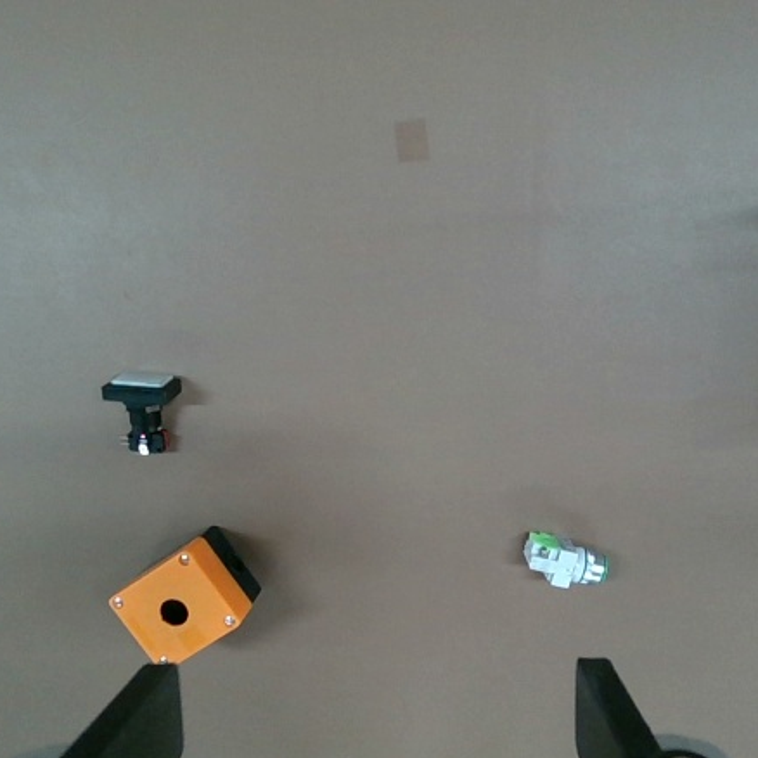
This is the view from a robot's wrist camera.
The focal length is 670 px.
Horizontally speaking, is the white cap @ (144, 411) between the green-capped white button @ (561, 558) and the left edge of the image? yes
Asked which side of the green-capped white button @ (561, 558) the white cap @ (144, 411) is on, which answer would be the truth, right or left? left
